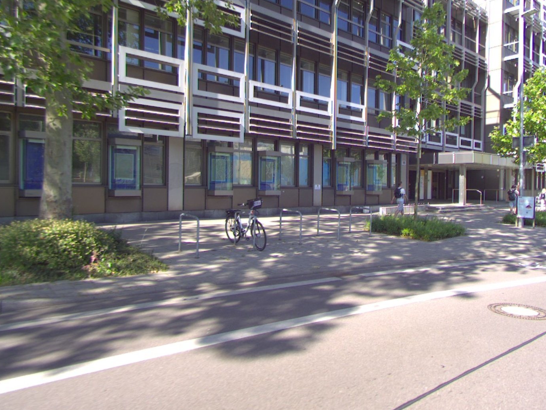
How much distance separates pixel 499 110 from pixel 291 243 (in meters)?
30.8

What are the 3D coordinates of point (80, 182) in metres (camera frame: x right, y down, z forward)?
(-6.34, -0.73, 13.32)

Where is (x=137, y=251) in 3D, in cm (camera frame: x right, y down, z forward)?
(-272, 89, 814)

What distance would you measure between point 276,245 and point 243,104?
24.2ft

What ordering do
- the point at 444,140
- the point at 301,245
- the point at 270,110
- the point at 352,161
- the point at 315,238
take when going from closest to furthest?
the point at 301,245 → the point at 315,238 → the point at 270,110 → the point at 352,161 → the point at 444,140

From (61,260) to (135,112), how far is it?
8404 mm

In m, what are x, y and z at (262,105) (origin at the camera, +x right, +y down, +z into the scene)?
(-0.47, -4.23, 17.30)

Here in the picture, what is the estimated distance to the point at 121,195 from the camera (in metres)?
13.8

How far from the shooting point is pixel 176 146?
1507 cm

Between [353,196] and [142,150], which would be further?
[353,196]

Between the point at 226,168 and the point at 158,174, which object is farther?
the point at 226,168

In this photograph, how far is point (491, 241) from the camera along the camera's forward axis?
11.6 meters

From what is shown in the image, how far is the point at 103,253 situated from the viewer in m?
7.26

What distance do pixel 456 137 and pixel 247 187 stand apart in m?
23.5

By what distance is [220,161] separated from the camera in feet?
53.4

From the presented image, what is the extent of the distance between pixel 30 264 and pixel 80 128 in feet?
34.1

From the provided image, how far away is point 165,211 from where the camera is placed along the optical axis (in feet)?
49.3

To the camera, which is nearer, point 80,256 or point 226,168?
point 80,256

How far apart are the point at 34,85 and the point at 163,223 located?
787 centimetres

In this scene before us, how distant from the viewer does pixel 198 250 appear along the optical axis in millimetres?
8558

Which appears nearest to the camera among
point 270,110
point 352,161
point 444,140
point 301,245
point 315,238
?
point 301,245

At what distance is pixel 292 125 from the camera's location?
1716 cm

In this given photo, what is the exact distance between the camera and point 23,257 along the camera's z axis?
6657 millimetres
